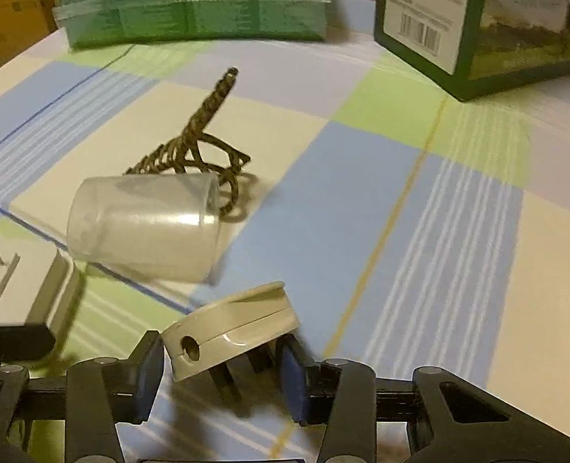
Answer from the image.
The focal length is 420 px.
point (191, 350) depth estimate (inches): 5.0
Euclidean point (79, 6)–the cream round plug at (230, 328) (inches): 14.6
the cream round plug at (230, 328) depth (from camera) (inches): 4.9
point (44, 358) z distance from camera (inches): 6.7
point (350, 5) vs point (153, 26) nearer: point (153, 26)
